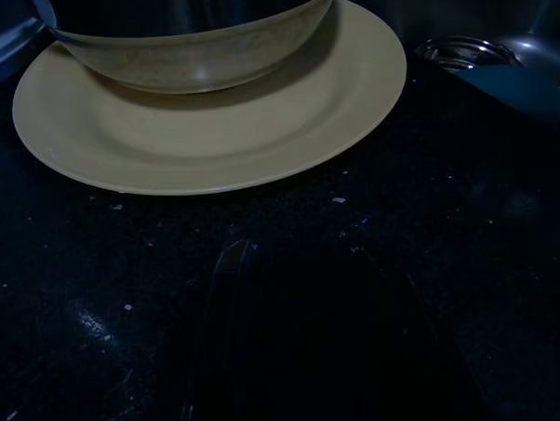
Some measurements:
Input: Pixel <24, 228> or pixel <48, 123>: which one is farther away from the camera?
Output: pixel <48, 123>
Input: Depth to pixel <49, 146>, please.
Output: 17.5 cm
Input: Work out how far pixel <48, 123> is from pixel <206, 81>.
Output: 8.2 cm
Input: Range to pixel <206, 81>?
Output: 18.1 cm
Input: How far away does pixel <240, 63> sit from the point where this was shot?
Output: 17.9 cm
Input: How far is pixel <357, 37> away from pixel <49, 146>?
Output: 18.1 cm
